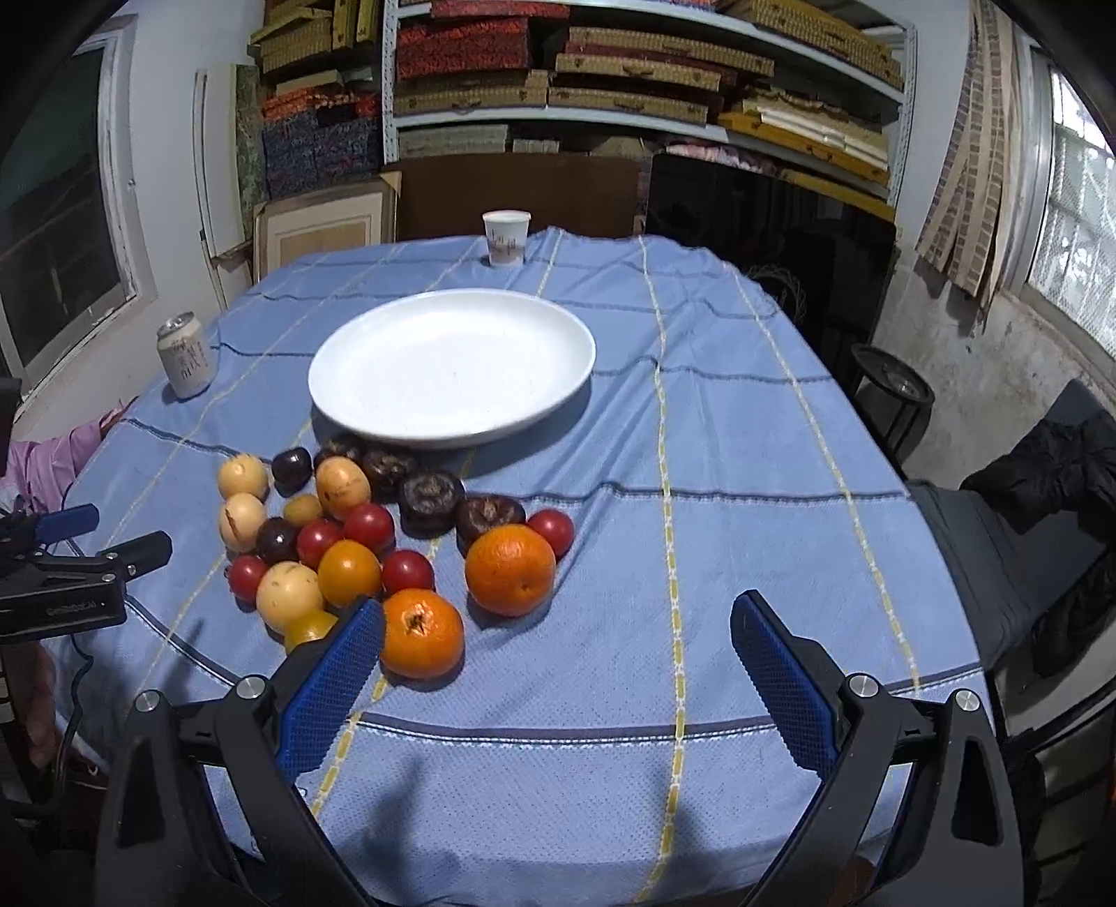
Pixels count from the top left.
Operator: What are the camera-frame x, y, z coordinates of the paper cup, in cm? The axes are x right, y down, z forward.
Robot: [-8.2, -36.9, 56.3]
